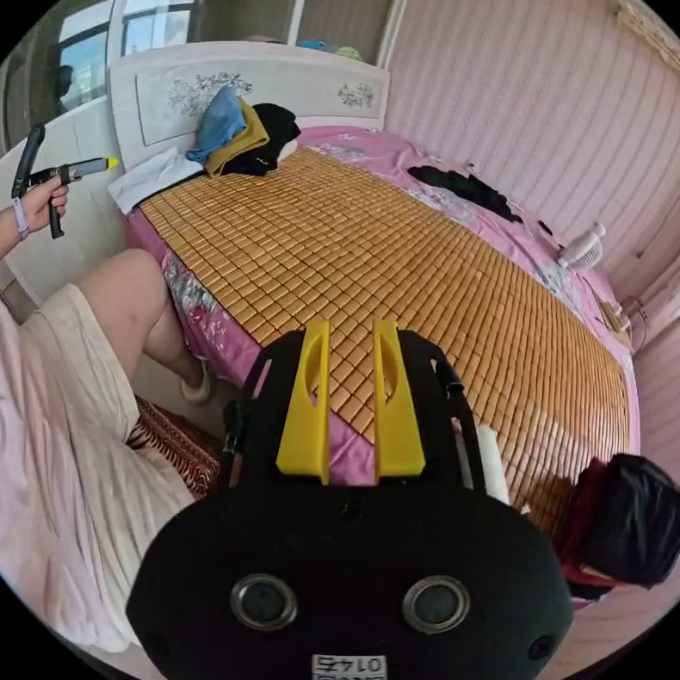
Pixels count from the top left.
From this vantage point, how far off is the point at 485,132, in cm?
119.5 cm.
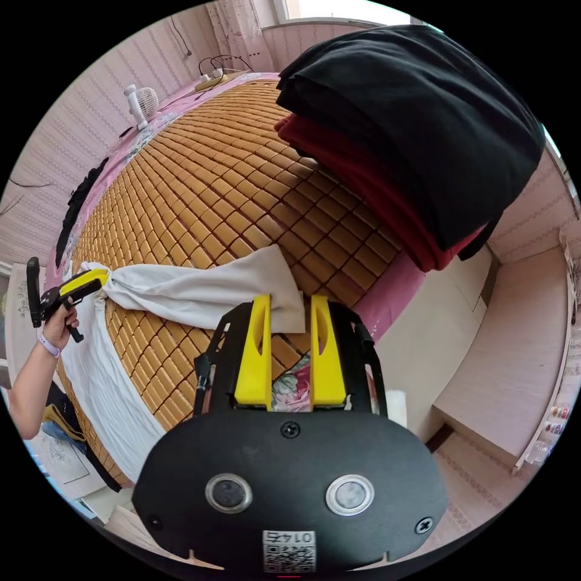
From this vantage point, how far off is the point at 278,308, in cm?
19.7 cm.
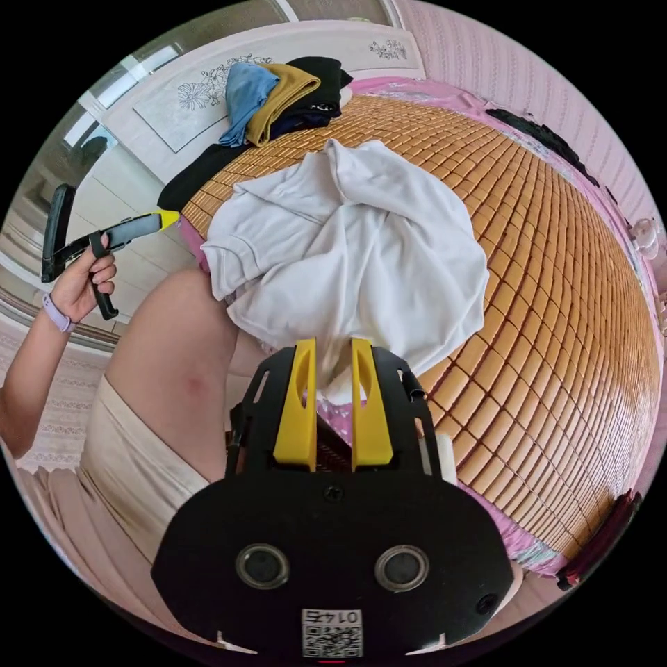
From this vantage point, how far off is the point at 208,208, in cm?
40.1 cm.
